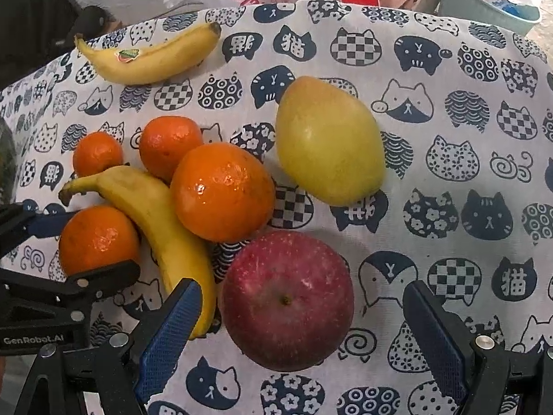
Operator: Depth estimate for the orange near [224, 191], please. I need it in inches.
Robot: Looks like 5.7 in.
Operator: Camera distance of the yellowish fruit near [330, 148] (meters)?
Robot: It's about 0.142 m away.
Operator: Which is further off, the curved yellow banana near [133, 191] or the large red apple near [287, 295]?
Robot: It would be the curved yellow banana.
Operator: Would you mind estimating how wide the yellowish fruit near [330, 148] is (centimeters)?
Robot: It's about 7.1 cm across.
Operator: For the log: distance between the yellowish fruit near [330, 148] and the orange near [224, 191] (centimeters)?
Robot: Looks like 6.0 cm.
